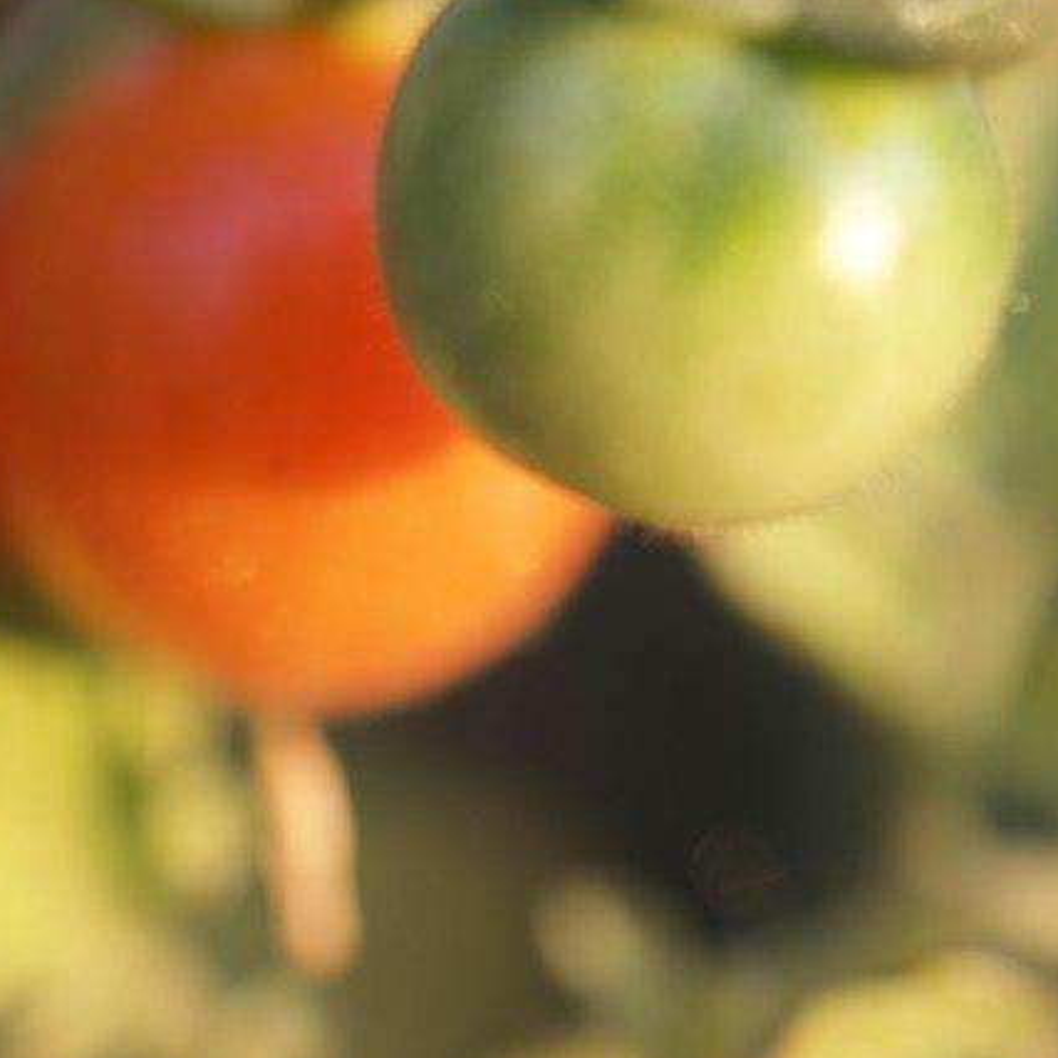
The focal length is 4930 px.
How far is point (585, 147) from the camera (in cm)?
15.5
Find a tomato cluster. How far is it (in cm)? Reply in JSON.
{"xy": [177, 338], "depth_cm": 19.7}
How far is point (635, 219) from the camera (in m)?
0.15
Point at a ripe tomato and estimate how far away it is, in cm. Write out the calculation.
Location: (239, 390)
Endpoints: (90, 85), (395, 702)
Size in pixels = √((395 - 90)² + (702 - 85)²) = 688 px
Real size ≈ 2.8 cm
Distance = focal length × real size / size in pixels = 4930 × 2.8 / 688 = 20.1 cm
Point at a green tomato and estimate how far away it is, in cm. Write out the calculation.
Location: (685, 244)
Endpoints: (387, 125), (974, 362)
Size in pixels = √((974 - 387)² + (362 - 125)²) = 633 px
Real size ≈ 2.0 cm
Distance = focal length × real size / size in pixels = 4930 × 2.0 / 633 = 15.6 cm
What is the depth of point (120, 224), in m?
0.20
